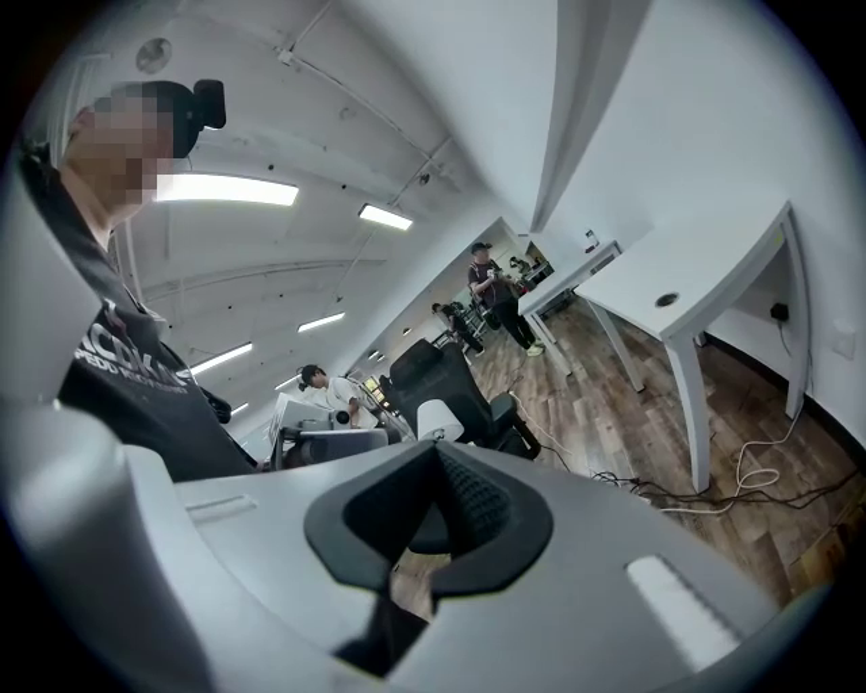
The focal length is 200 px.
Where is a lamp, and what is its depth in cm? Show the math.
Pixel: (437, 424)
Edge pixels: (417, 420), (458, 420)
Apparent size = 458 − 417 = 41 px
Physical size ≈ 18.0 cm
Depth = focal length × physical size ÷ apparent size = 200 × 18.0 ÷ 41 = 87.8 cm
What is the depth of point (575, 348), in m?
1.909
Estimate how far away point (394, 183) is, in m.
2.692
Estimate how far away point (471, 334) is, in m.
4.476
